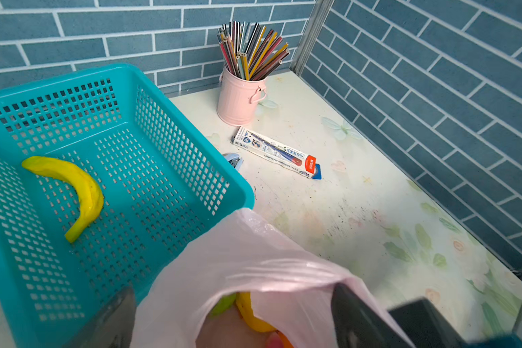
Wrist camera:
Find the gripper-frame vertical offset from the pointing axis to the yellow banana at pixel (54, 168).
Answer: down: 75 millimetres
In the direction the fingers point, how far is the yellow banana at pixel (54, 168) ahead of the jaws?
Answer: 254 millimetres
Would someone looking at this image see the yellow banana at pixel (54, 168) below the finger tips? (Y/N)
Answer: N
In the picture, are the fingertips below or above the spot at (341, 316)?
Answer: above
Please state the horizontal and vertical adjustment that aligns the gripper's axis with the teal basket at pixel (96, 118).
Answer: left: 249 millimetres, down: 34 millimetres
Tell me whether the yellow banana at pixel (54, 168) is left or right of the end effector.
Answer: left
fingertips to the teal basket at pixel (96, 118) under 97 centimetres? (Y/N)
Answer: Y
